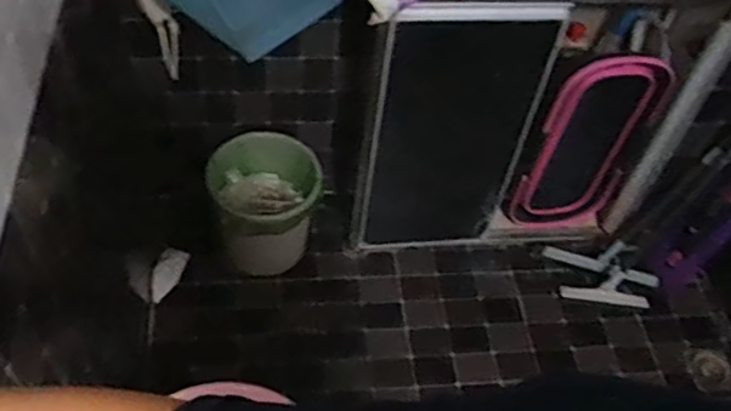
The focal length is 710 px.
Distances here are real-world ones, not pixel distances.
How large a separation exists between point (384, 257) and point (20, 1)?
3.732ft

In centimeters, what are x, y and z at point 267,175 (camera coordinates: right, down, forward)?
(-23.8, -7.4, 172.5)

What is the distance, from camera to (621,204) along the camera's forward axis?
177.6 cm

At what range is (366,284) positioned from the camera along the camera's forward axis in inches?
68.77

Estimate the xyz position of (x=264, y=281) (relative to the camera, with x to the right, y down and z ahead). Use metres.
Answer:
(-0.247, 0.186, 1.723)

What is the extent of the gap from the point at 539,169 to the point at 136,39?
967 millimetres

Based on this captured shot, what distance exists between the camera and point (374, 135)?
1.55 meters

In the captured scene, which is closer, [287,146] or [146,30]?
[146,30]

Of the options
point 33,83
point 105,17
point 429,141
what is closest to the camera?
point 33,83

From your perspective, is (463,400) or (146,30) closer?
(146,30)

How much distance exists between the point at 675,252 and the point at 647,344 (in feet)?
0.82

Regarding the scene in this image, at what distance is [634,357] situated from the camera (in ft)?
5.63

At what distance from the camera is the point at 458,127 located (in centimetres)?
160.8

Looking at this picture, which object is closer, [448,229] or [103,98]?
[103,98]

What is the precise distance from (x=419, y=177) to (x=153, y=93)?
0.63 meters

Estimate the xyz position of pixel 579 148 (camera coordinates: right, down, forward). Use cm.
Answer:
(50.7, -13.5, 168.1)

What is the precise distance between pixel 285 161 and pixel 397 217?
30.6 cm

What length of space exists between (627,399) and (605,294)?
261 mm

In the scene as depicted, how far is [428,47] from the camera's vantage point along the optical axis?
1368mm

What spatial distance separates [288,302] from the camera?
1697mm

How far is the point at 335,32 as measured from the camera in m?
1.49

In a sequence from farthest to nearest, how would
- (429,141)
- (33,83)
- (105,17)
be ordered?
(429,141) → (105,17) → (33,83)

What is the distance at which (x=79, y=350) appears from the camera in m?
0.96
